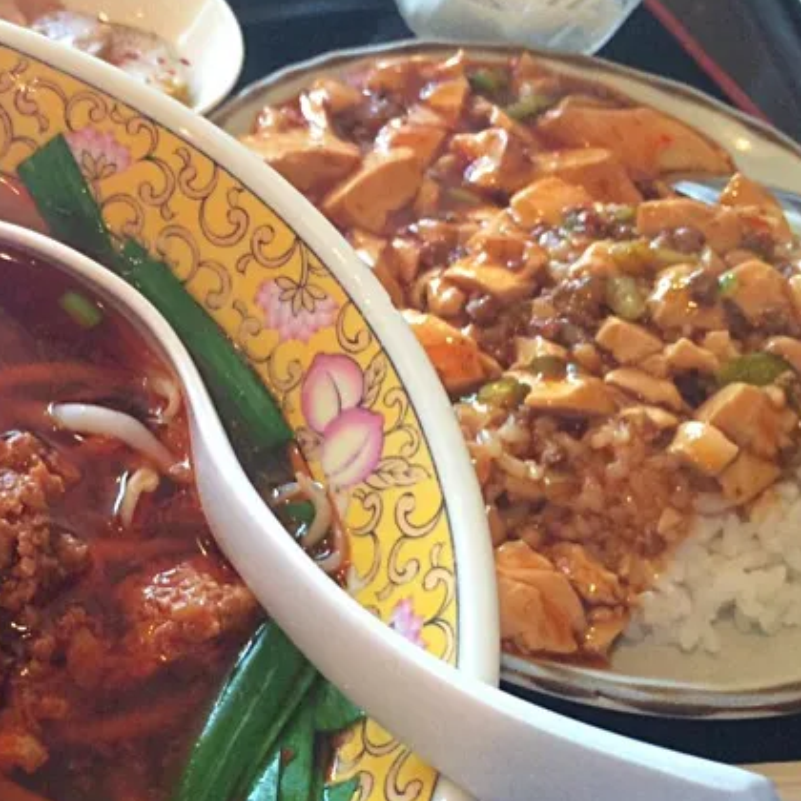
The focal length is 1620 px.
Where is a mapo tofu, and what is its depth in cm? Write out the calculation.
Pixel: (584, 311)
Edge pixels: (367, 65), (750, 506)
Size in pixels = √((750 - 367)² + (506 - 65)²) = 584 px
Actual size ≈ 16.4 cm
Depth = focal length · actual size / size in pixels = 1620 · 16.4 / 584 = 45.5 cm
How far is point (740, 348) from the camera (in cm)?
45.4
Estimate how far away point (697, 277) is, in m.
0.455
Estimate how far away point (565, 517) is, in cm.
42.5
